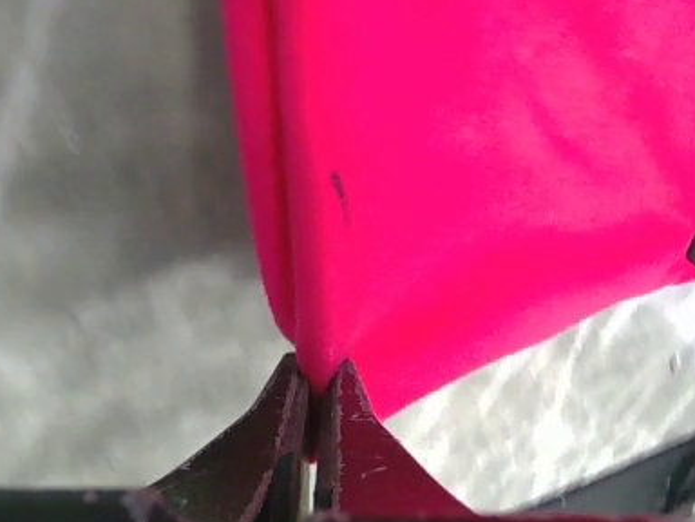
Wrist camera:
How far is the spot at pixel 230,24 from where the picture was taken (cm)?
~14.6 cm

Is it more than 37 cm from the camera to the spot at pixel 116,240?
no

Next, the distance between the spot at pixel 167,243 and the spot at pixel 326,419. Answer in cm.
~8.1 cm

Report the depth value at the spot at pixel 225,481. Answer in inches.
~3.2 in

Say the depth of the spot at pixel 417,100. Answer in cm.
~17.7 cm

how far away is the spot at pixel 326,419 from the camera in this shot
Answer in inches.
~4.2 in

